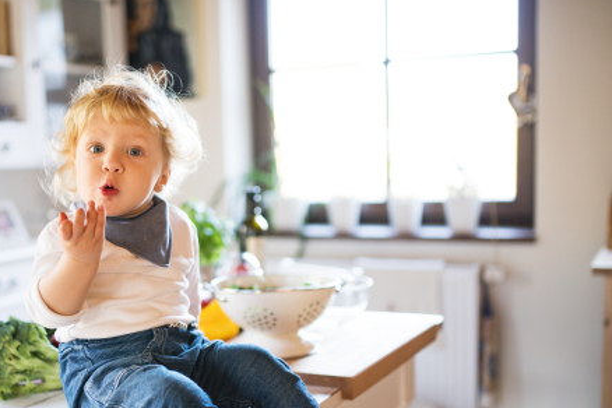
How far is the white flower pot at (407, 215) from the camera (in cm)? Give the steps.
Edge pixels: (388, 210), (422, 210)
True span ≈ 13.2 cm
Span in the image = 422 − 388 = 34 px
Focal length ≈ 740 px
Distance from the camera = focal length × true span ÷ span in the image = 740 × 13.2 ÷ 34 = 287.3 cm
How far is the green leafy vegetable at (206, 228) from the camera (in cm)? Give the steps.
Edge pixels: (194, 200), (216, 264)
True span ≈ 16.7 cm
Span in the image = √((216 − 194)² + (264 − 200)²) = 68 px
Distance from the camera = focal length × true span ÷ span in the image = 740 × 16.7 ÷ 68 = 181.7 cm
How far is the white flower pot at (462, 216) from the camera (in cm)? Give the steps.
Edge pixels: (462, 197), (462, 234)
True span ≈ 13.6 cm
Span in the image = 234 − 197 = 37 px
Distance from the camera = focal length × true span ÷ span in the image = 740 × 13.6 ÷ 37 = 272.0 cm
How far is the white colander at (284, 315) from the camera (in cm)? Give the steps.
Edge pixels: (211, 282), (342, 282)
True span ≈ 22.6 cm
Span in the image = 342 − 211 = 131 px
Distance from the camera = focal length × true span ÷ span in the image = 740 × 22.6 ÷ 131 = 127.7 cm
